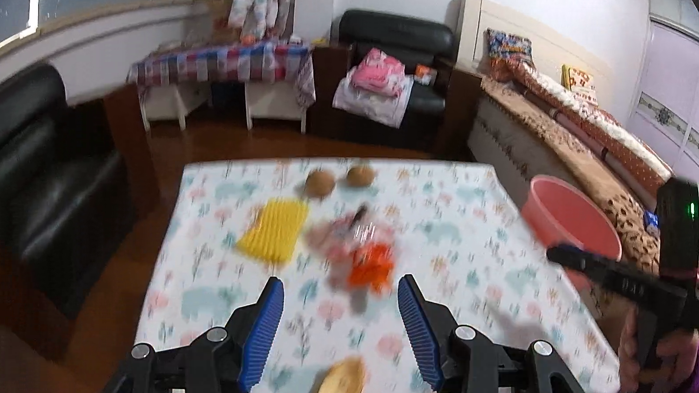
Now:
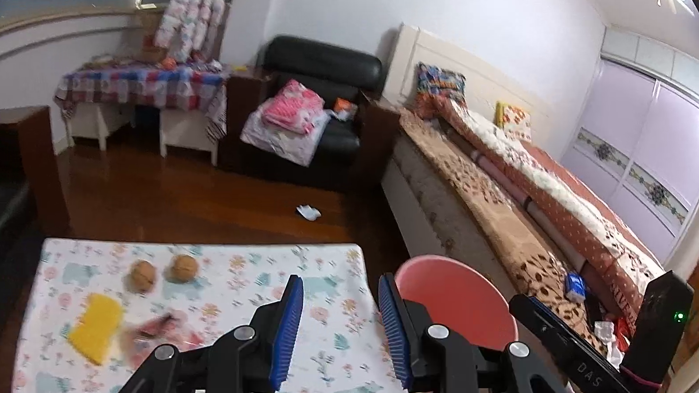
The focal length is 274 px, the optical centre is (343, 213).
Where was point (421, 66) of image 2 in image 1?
[489, 32]
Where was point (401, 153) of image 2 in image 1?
[486, 112]
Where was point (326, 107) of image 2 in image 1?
[407, 73]
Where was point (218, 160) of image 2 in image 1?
[307, 128]
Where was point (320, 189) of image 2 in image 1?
[412, 150]
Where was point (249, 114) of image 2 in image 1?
[340, 81]
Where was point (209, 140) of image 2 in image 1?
[298, 109]
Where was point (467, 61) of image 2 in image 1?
[531, 26]
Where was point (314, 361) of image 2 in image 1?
[486, 248]
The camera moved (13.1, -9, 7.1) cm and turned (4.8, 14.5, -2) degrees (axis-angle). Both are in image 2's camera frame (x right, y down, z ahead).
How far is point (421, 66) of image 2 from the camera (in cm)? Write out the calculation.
Match in image 1: (489, 32)
Lens distortion: too large to triangulate
Estimated depth ≈ 163.5 cm
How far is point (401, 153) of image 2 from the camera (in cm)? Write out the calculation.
Match in image 1: (486, 112)
Lens distortion: too large to triangulate
Estimated depth ≈ 131.9 cm
